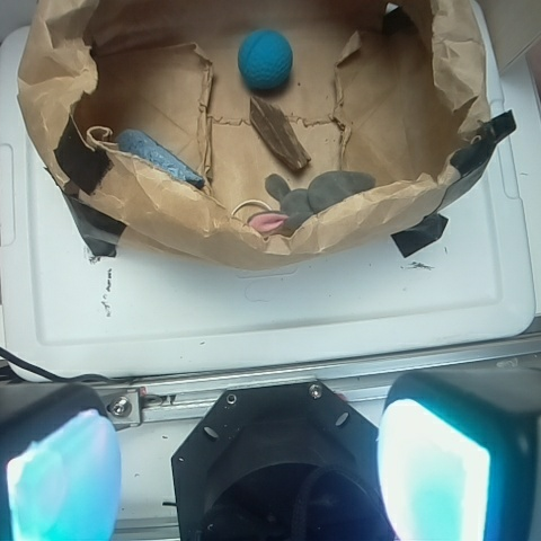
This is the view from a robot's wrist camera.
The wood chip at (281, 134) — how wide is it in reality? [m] 0.025 metres
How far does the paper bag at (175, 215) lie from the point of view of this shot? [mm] 165 millimetres
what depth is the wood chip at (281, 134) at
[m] 0.280 metres
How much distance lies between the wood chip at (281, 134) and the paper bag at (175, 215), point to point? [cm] 15.4 centimetres
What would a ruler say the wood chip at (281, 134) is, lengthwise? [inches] 2.8 inches
